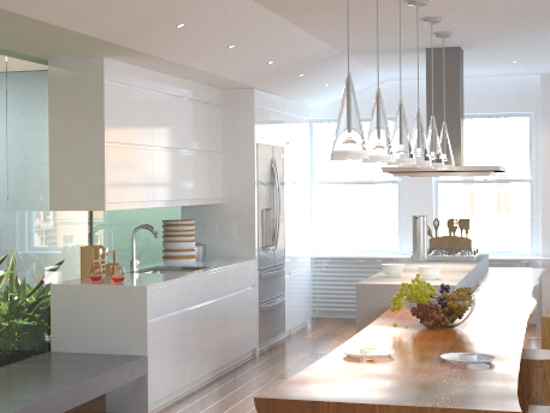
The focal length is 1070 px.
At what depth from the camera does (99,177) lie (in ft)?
22.2

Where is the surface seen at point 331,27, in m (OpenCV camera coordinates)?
(0.39, -1.24, 7.39)

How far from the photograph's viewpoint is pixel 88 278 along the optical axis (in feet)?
23.7

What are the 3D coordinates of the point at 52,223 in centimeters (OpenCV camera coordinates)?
(-146, 11, 691)

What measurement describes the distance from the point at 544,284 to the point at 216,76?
4.62 metres

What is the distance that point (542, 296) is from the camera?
35.9ft

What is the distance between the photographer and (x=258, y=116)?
919 centimetres

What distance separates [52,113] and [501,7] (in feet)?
9.57

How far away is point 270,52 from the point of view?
7852 mm

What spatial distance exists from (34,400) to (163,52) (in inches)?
97.1

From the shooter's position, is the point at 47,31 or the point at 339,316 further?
the point at 339,316

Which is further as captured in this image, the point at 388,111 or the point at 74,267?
the point at 388,111

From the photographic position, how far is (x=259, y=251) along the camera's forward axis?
9186mm

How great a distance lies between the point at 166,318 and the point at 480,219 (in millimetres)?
5160

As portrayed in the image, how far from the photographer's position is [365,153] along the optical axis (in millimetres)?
4261

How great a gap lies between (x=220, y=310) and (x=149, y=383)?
1.51 m

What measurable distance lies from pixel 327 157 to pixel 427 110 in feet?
10.3

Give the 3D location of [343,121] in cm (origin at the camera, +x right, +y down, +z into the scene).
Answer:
(27, -34, 426)

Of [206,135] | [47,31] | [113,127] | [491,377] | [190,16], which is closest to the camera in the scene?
[491,377]

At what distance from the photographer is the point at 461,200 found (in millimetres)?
11325

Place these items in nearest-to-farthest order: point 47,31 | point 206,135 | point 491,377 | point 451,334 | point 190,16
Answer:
point 491,377 < point 451,334 < point 47,31 < point 190,16 < point 206,135

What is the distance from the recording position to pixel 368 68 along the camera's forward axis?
10043 mm

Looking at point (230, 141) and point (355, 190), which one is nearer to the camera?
point (230, 141)
